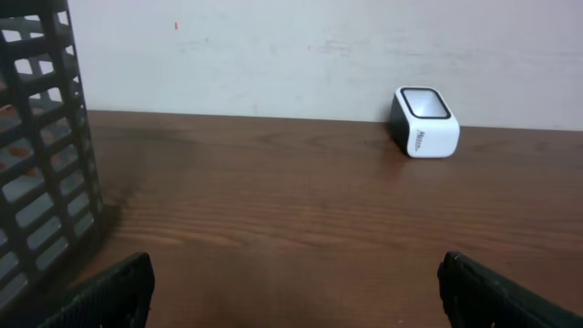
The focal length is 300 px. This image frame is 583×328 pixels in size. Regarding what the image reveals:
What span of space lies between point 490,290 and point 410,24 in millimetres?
565

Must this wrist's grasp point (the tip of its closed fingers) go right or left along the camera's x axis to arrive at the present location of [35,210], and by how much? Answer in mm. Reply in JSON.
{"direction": "left", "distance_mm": 186}

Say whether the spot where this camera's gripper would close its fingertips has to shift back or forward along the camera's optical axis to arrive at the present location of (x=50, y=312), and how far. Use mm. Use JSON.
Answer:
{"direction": "back", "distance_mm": 33}

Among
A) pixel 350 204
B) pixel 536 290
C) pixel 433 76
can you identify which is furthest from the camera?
pixel 433 76

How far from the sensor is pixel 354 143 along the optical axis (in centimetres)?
53.5

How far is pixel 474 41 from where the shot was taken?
54.8 cm

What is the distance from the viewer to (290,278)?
284mm

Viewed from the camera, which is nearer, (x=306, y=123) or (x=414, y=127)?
(x=414, y=127)

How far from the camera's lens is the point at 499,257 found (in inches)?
12.61

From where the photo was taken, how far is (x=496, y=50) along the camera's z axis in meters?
0.557

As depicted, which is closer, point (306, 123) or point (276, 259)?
point (276, 259)

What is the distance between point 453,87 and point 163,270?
1.970ft

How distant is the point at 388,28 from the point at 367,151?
0.755 feet

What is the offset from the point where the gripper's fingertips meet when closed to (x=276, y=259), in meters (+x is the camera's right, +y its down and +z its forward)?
(-0.018, 0.063, 0.207)

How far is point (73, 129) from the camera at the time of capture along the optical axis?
233 mm

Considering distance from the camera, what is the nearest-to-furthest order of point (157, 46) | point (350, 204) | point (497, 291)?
point (497, 291)
point (350, 204)
point (157, 46)

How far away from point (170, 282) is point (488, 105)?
66.4 cm

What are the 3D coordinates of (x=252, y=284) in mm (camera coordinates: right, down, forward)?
(-40, 112, 276)

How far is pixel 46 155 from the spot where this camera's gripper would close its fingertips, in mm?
216

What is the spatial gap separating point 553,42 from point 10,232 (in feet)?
2.666

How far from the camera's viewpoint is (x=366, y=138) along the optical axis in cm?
55.2

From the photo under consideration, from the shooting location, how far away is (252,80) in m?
0.577

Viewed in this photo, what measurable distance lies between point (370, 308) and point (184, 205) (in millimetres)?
242

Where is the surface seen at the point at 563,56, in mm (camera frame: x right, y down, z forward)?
(517, -210, 564)

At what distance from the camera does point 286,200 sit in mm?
385

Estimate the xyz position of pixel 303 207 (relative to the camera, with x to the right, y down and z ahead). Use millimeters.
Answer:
(11, 53, 376)

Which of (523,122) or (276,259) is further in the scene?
(523,122)
